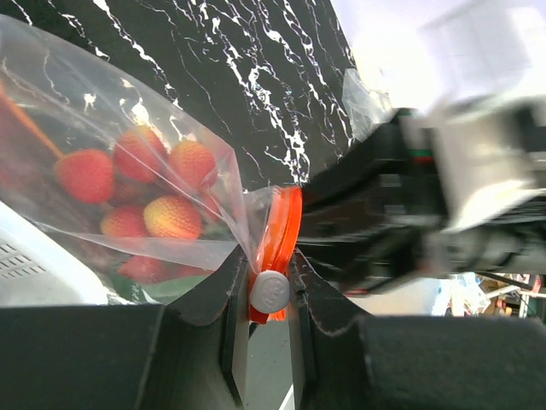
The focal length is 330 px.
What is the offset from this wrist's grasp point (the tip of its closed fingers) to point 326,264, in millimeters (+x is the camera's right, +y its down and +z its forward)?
(31, 12, 39)

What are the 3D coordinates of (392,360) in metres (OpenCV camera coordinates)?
(0.011, 0.015, 0.032)

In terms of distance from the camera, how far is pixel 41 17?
28.1 cm

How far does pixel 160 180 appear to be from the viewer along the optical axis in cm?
33.5

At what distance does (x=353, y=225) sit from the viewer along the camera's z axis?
0.153 m

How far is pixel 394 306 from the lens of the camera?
724mm

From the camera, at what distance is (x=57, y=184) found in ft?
0.944

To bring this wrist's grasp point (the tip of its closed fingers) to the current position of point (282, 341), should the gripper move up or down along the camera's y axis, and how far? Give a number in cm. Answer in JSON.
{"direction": "down", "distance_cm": 17.2}

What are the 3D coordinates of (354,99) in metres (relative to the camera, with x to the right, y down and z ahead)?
(0.138, -0.187, 0.570)

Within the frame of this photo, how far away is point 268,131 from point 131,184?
8.31 inches

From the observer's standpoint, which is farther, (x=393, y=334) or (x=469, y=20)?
(x=469, y=20)

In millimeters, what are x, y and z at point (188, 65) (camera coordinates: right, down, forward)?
(-98, -164, 380)

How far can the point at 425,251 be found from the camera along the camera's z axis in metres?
0.141

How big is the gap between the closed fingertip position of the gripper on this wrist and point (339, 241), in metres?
0.038

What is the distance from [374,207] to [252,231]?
0.054 metres

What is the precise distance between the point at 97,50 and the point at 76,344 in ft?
1.164

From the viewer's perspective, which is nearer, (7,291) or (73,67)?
(7,291)

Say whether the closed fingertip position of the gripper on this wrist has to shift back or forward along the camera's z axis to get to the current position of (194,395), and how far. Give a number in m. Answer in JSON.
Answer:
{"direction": "back", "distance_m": 0.091}

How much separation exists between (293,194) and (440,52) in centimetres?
60.9

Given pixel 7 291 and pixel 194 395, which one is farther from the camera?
pixel 7 291

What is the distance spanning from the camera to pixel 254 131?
1.473 ft

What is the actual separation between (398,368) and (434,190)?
0.126 metres

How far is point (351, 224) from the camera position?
0.504 ft

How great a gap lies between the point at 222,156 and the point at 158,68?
0.118m

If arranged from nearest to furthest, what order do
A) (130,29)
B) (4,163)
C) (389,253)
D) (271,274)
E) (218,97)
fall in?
(271,274) → (389,253) → (4,163) → (130,29) → (218,97)

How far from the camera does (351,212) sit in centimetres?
15.5

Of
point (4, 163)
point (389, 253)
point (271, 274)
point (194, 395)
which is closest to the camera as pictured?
point (194, 395)
